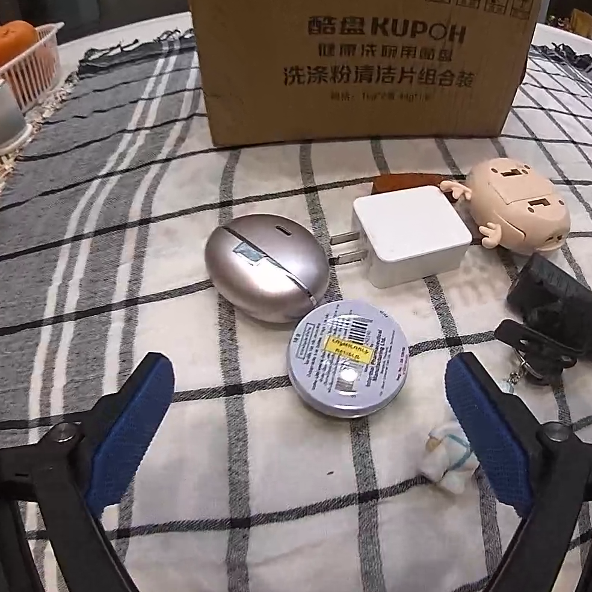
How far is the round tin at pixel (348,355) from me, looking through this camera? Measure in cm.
That's 14.1 centimeters.
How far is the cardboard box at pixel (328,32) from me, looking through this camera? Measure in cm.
That's 18.8 centimeters.
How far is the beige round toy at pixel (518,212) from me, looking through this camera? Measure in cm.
That's 16.8 centimeters.
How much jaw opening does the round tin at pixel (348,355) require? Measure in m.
My estimate is 0.048 meters.
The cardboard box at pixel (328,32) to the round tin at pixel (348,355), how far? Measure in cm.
About 17.6 centimeters.
